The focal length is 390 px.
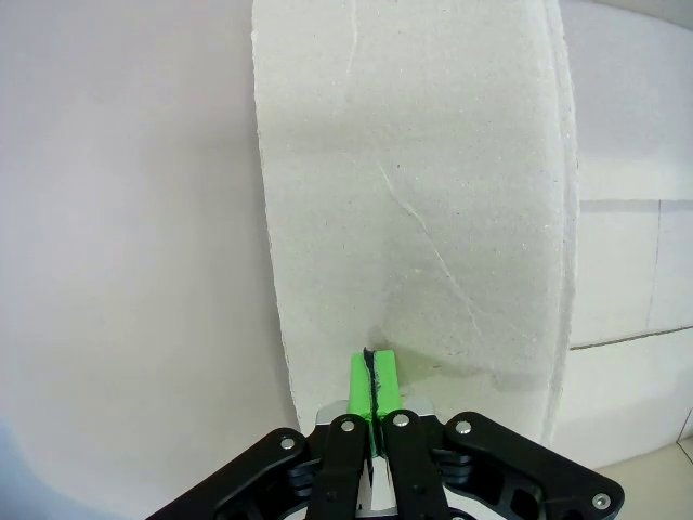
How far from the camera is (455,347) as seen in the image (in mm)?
160

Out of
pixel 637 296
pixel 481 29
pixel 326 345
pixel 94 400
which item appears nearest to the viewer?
pixel 481 29

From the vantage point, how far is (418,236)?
15.2 cm

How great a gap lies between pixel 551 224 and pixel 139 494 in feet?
1.27

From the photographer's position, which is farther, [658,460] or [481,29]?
[658,460]

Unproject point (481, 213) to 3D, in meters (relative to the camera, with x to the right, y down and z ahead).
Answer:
(0.051, -0.025, 0.146)

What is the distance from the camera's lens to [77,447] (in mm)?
280

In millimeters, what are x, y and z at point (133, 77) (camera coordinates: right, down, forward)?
(-131, -120, 188)

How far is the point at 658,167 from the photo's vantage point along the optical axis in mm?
191

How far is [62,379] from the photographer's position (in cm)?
25.6

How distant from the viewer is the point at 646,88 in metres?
0.18

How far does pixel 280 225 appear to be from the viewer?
157 mm

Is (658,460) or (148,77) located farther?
(658,460)

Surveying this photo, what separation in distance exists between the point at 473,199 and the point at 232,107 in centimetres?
13.8

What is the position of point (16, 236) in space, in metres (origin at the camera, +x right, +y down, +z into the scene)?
(-0.257, -0.031, 0.221)

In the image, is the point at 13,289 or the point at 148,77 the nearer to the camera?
the point at 148,77

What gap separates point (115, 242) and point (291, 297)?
0.463 ft

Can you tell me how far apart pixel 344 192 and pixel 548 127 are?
86 mm

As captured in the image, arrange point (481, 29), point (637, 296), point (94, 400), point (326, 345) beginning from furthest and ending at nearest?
point (94, 400) > point (637, 296) > point (326, 345) > point (481, 29)

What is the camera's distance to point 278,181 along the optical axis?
15.3 centimetres

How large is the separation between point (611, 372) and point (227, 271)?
0.879ft

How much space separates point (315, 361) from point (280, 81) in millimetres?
119

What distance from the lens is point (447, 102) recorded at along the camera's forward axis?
0.14 meters
